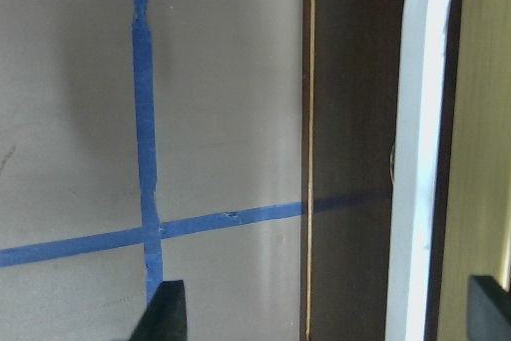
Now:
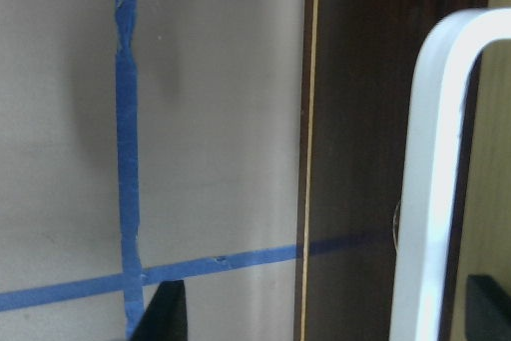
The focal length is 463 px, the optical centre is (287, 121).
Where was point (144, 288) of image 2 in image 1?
[162, 241]
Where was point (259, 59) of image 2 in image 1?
[263, 27]
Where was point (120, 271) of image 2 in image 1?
[140, 225]
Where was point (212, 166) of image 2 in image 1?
[221, 127]
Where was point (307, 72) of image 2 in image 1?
[308, 38]
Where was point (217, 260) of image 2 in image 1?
[228, 215]
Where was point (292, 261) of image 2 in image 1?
[298, 217]
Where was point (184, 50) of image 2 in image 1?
[193, 18]
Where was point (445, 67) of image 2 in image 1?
out of view
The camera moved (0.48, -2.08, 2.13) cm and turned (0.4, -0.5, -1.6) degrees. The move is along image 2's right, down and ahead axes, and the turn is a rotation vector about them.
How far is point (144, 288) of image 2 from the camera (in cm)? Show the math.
In image 1: (162, 241)
Lens distortion: small
Without the rotation = (162, 241) rotated by (-0.4, 0.5, 1.6) degrees = (163, 241)
Disparity in y = 241 − 288 = -47 px
Pixels from centre = 241 − 121 = 120 px
Depth = (focal length × move down − pixels from centre × move ahead) / disparity = (463 × (-2.08) − 120 × 2.13) / (-47) = (-963.04 − 255.6) / (-47) = -1218.64 / (-47) = 25.9 cm
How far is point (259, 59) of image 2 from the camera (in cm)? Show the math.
In image 1: (263, 27)
Lens distortion: small
Without the rotation = (263, 27) rotated by (-0.4, 0.5, 1.6) degrees = (270, 30)
Disparity in y = 30 − 59 = -29 px
Pixels from centre = 30 − 121 = -91 px
Depth = (focal length × move down − pixels from centre × move ahead) / disparity = (463 × (-2.08) − (-91) × 2.13) / (-29) = (-963.04 − (-193.83)) / (-29) = -769.21 / (-29) = 26.5 cm
